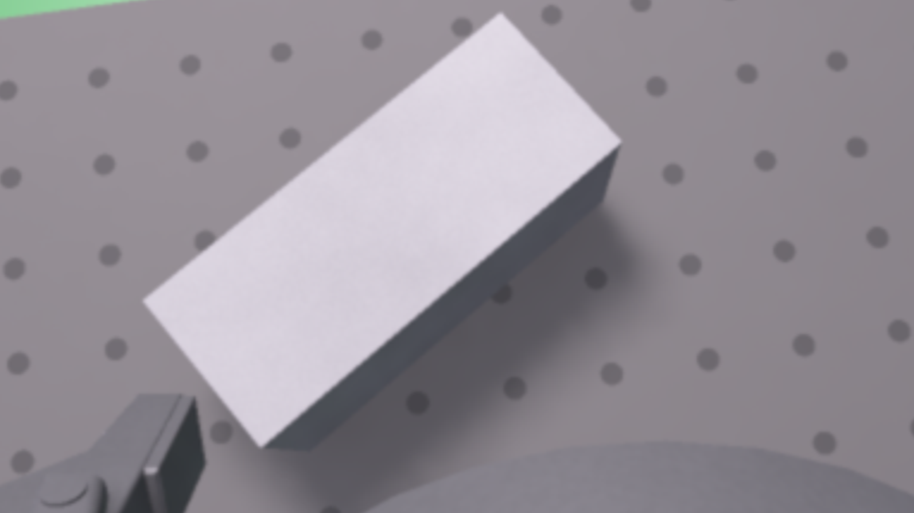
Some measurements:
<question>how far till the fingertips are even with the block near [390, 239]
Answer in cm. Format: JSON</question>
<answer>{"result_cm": 9.2}</answer>
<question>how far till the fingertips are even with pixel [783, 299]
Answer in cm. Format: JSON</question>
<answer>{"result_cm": 12.8}</answer>
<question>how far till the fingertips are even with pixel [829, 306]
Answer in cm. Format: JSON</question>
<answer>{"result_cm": 12.7}</answer>
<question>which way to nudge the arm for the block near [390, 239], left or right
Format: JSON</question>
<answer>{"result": "left"}</answer>
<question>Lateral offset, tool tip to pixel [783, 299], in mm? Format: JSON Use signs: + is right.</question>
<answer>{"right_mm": 61}</answer>
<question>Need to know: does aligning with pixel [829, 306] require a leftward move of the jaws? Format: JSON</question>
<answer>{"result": false}</answer>
